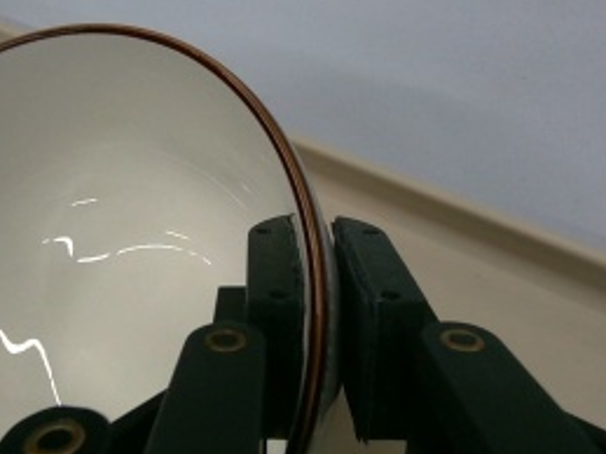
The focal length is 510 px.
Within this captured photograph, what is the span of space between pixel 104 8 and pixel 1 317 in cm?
14.6

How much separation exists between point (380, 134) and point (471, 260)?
4.6 cm

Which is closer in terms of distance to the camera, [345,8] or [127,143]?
[127,143]

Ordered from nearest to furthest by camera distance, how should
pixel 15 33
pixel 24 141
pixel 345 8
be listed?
pixel 24 141, pixel 345 8, pixel 15 33

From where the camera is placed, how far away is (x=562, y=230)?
13.2 cm

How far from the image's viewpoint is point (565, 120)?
142mm

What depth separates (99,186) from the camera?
0.349ft

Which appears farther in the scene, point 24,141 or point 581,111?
point 581,111

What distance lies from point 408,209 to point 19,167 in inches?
3.70

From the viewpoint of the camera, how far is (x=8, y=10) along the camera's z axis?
8.64 inches

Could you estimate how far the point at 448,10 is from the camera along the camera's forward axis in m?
0.17

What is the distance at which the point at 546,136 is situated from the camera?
0.464 feet

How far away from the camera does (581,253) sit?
0.12m

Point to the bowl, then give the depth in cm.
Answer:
[43, 274], 11.3 cm

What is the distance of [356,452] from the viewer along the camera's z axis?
0.12m

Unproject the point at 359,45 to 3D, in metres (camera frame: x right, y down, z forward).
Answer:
(0.018, -0.059, 0.167)

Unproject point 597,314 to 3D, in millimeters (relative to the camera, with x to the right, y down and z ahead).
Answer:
(68, 20, 121)
